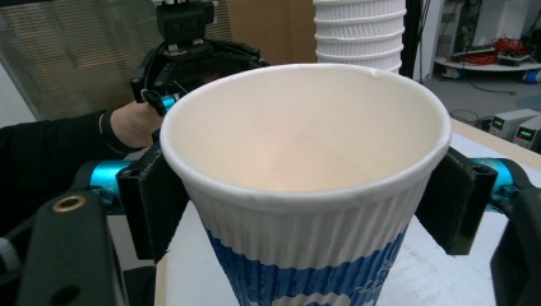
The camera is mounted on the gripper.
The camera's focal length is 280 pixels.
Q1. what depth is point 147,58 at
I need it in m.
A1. 0.266 metres.

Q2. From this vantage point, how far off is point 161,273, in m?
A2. About 0.312 metres from the camera.

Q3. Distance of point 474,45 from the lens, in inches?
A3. Maybe 103.2 inches.

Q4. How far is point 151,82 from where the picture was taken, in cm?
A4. The depth is 25.0 centimetres.

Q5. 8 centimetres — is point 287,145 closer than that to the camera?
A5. no

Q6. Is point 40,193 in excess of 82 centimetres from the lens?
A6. no

